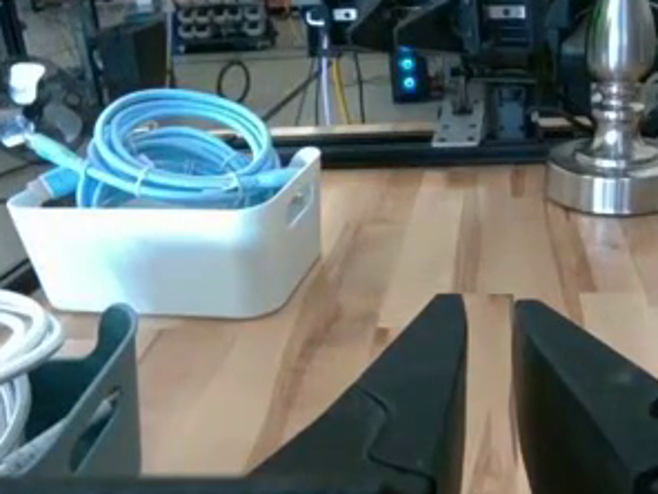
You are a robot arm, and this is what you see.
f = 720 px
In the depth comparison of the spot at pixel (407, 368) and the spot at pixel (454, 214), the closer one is the spot at pixel (407, 368).
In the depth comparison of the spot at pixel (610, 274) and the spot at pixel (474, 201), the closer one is the spot at pixel (610, 274).
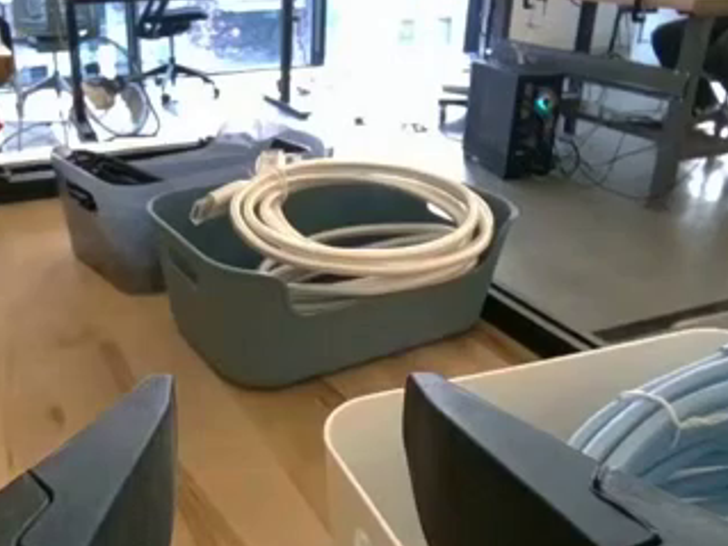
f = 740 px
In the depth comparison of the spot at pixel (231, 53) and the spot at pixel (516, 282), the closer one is the spot at pixel (516, 282).
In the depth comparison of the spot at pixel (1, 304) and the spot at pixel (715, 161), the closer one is the spot at pixel (1, 304).
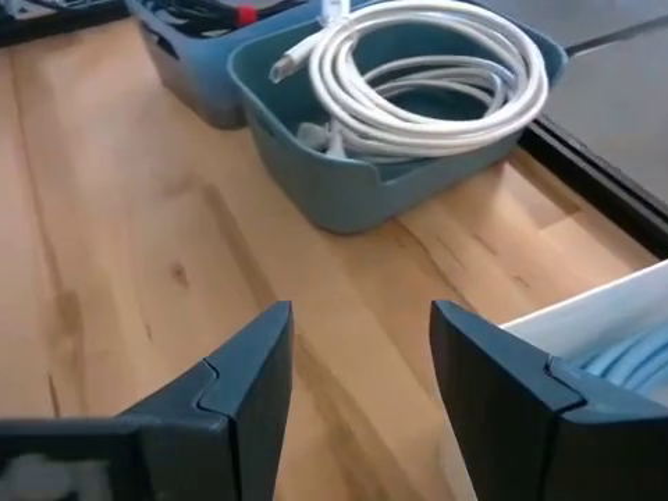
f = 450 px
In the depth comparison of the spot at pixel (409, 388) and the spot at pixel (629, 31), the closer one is the spot at pixel (409, 388).
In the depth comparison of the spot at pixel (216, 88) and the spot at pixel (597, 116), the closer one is the spot at pixel (216, 88).
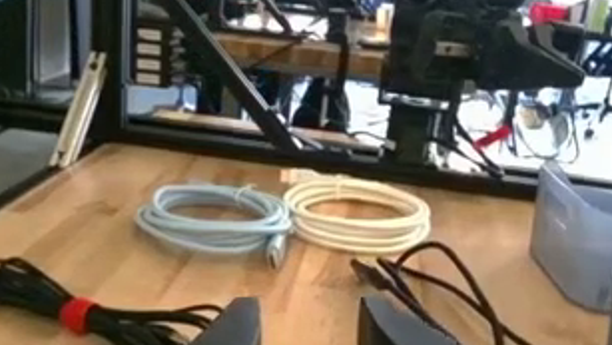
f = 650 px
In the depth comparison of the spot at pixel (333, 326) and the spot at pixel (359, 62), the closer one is the spot at pixel (333, 326).
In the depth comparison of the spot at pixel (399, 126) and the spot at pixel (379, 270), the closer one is the spot at pixel (379, 270).
